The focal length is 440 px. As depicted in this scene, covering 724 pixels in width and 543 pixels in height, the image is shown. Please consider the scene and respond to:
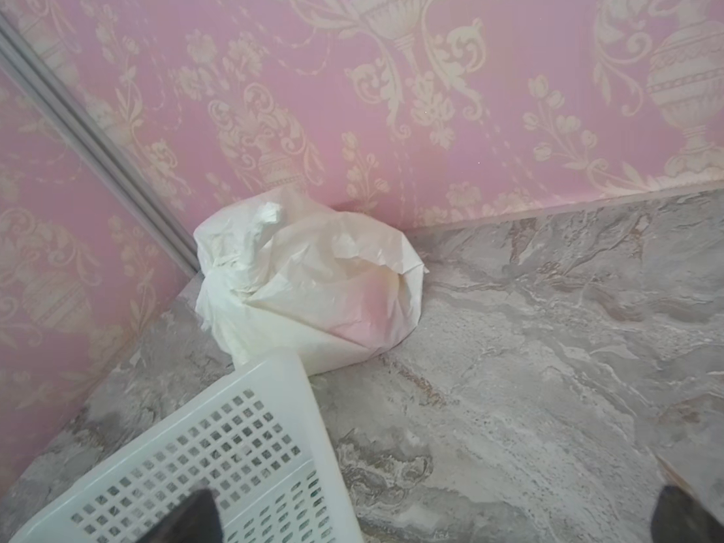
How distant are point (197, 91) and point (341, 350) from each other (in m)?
0.431

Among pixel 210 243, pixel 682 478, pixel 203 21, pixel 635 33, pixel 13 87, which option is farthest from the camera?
pixel 13 87

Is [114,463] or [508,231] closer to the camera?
[114,463]

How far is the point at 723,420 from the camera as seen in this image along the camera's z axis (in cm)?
26.3

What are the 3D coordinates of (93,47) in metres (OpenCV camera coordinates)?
(-0.378, -0.305, 0.704)

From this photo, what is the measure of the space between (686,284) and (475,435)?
8.81 inches

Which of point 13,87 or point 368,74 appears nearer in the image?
point 368,74

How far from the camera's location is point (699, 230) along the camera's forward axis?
14.91 inches

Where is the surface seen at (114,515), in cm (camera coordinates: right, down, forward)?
(-19.8, 18.8, 40.7)

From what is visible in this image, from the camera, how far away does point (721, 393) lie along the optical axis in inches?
10.79

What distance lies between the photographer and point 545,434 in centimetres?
32.4

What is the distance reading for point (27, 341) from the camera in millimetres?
758

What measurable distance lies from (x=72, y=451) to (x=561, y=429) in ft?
2.080

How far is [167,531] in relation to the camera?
0.286 ft

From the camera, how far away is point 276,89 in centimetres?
60.7

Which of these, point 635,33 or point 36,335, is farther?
point 36,335

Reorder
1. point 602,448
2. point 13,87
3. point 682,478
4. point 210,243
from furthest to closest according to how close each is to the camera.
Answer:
point 13,87 > point 210,243 > point 602,448 > point 682,478

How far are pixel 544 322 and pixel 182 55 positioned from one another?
0.575 metres

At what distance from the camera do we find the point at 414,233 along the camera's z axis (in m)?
0.632

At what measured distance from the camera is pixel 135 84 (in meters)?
0.718

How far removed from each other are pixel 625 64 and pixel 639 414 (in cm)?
31.6

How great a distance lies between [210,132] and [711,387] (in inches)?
27.64

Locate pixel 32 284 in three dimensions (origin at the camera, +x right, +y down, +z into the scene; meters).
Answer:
(-0.491, 0.018, 0.768)
